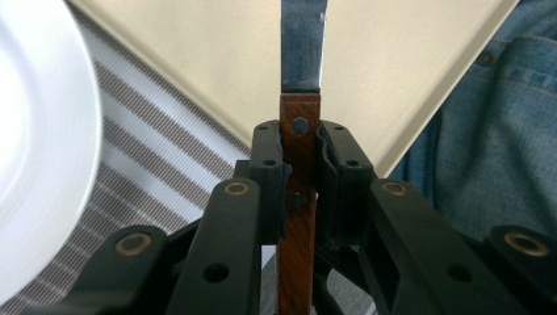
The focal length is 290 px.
the knife located at <298, 197> z distance from camera (mm): 101
the tray located at <394, 72> observed depth (mm): 205
pixel <514, 30> depth (from camera) (mm): 258
